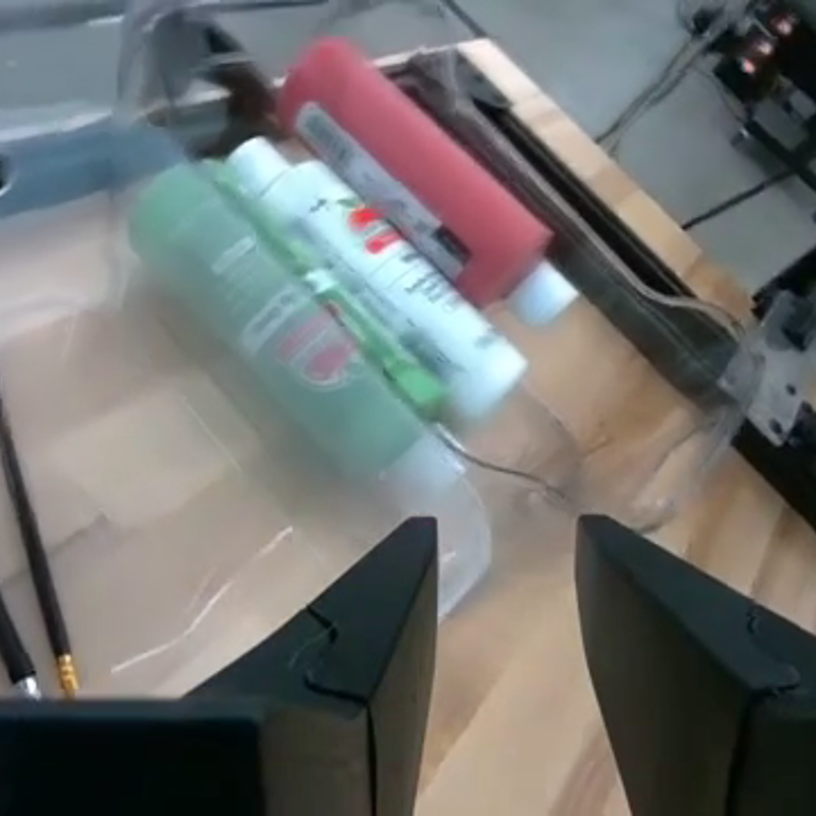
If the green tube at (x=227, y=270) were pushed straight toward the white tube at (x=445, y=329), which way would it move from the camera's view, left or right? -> right
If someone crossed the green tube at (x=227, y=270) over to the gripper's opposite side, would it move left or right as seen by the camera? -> right
